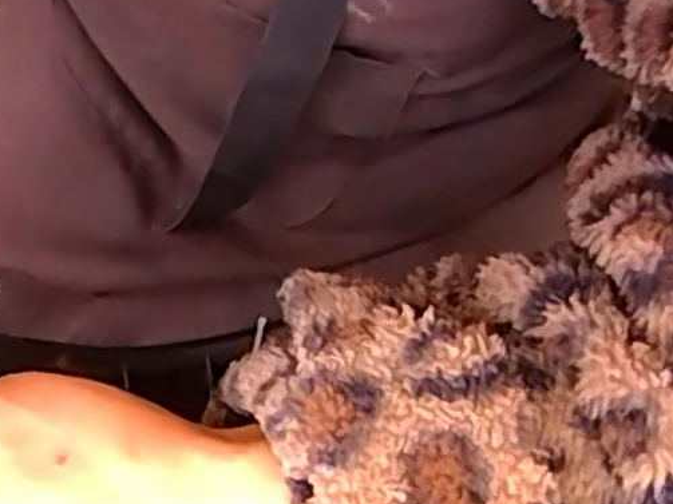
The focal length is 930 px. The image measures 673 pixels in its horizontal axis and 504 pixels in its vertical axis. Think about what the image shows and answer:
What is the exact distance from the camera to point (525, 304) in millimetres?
264

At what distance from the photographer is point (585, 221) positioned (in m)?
0.277

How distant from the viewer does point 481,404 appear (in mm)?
223

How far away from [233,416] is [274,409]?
0.112ft

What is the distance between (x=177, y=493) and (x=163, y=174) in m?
0.367

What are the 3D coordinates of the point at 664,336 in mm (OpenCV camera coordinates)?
(82, 21, 243)

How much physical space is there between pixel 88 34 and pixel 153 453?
1.238 ft

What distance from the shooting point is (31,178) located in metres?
0.558

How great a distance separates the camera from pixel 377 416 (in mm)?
219

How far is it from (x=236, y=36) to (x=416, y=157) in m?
0.114

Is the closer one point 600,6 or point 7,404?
point 7,404

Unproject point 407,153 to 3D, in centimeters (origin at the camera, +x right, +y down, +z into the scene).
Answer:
(3.7, -5.3, 49.7)

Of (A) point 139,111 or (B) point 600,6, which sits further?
(A) point 139,111

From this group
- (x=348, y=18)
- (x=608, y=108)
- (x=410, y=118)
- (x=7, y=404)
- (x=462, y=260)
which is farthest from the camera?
(x=608, y=108)

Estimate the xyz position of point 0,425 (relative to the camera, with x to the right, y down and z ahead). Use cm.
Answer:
(-8.0, 4.1, 21.5)

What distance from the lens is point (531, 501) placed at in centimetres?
21.9

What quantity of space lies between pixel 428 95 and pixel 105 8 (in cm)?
19.8

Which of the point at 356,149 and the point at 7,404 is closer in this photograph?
the point at 7,404

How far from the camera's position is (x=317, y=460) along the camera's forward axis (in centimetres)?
21.6

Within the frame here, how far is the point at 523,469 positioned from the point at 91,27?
409 mm

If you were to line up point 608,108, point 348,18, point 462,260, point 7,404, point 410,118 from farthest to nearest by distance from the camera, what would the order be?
point 608,108, point 410,118, point 348,18, point 462,260, point 7,404

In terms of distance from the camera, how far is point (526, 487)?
219 millimetres

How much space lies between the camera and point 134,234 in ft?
1.850
